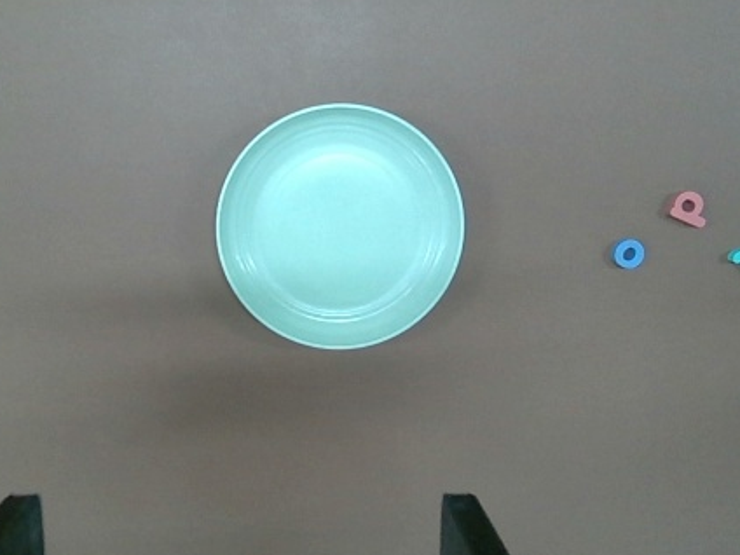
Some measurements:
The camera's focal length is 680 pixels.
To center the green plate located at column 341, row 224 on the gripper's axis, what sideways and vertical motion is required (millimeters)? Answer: Right: 55 mm / up: 52 mm.
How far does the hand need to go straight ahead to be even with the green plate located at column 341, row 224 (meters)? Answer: About 0.401 m.
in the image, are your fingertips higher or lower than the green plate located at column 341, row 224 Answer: Lower.
